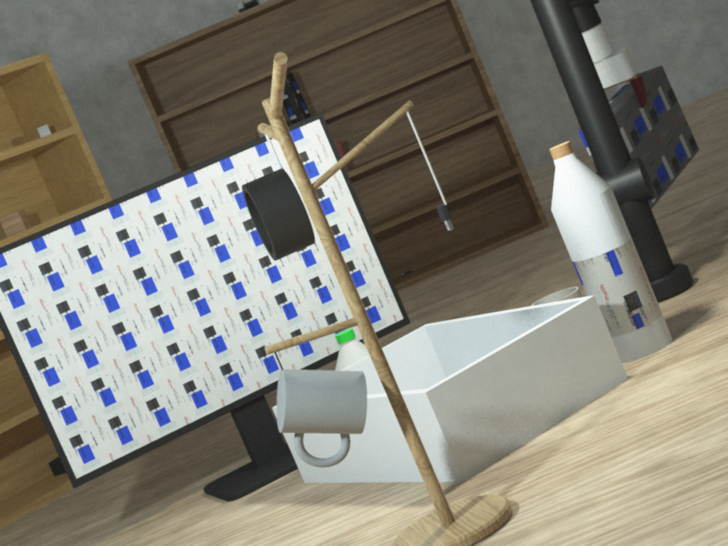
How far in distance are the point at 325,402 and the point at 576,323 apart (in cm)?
49.9

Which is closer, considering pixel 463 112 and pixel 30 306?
pixel 30 306

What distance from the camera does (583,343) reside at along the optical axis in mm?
1926

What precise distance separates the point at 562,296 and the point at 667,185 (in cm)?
54.0

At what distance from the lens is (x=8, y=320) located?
2180 millimetres

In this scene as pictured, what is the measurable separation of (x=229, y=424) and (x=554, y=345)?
1.12 meters

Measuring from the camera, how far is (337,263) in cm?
157.3

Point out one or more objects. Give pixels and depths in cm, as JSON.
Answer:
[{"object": "mug", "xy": [321, 408], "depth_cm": 154.6}, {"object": "bottle", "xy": [606, 257], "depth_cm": 201.5}]

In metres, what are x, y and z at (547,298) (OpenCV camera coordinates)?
(0.280, 0.038, 2.255)

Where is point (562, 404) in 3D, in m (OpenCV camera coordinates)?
(0.255, 0.168, 1.896)

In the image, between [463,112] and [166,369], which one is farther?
[463,112]

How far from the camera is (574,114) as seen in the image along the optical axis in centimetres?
552.7

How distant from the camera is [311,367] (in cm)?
234.7

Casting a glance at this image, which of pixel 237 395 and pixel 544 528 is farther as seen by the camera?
pixel 237 395

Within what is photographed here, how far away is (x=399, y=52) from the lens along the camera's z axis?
386.0 centimetres

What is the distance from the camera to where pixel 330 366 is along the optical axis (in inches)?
120.31

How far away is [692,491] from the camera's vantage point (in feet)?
4.70

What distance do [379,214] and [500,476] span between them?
2.19 m
